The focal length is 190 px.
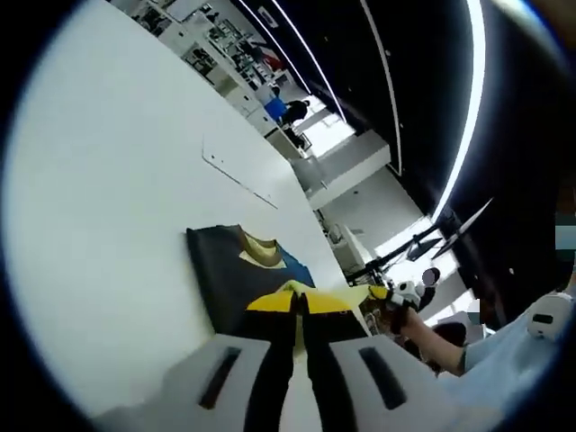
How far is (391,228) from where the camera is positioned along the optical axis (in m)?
4.451

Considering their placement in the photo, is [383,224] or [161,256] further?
[383,224]

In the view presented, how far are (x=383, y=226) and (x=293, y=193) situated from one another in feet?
14.154

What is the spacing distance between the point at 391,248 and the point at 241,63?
20.985 feet

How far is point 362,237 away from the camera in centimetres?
468.9

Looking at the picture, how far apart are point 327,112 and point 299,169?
4.117 meters

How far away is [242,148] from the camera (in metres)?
0.607

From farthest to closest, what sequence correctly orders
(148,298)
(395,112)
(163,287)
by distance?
(395,112), (163,287), (148,298)

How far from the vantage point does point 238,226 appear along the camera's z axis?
0.340 meters

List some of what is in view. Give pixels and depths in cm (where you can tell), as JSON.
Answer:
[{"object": "broad white worktop", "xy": [108, 208]}, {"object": "worktop ran thin pale lines", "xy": [236, 169], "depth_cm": 47.7}]

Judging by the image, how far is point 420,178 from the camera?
12.218 ft

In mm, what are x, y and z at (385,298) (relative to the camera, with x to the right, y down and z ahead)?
(203, 200, 369)

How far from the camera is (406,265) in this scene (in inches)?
152.93

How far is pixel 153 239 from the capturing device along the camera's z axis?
170 mm

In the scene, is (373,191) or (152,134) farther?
(373,191)

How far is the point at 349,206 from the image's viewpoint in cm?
510.5

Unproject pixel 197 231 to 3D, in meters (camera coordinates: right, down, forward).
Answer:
(-0.137, 0.028, 0.234)

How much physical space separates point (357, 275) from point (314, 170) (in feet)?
7.135
